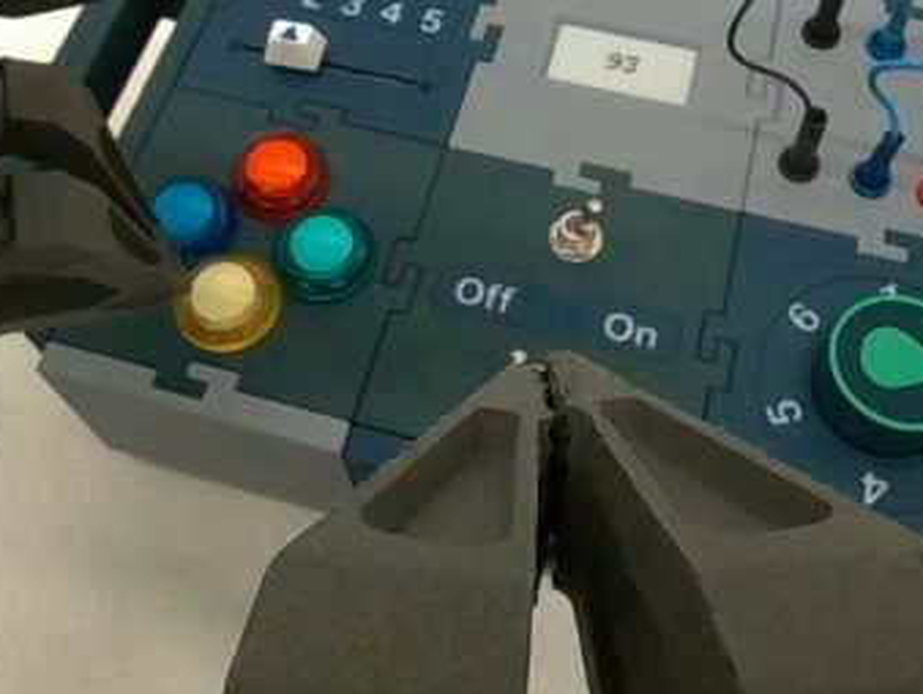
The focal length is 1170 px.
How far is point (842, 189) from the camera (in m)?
0.384
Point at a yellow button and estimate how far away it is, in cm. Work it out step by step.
Position in the image: (230, 307)
Opposite edges: (228, 258), (228, 351)
Apparent size = 351 − 258 = 93 px
Actual size ≈ 2.9 cm
Distance = focal length × actual size / apparent size = 1170 × 2.9 / 93 = 36.5 cm
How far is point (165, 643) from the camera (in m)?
0.399
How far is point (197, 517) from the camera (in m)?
0.420
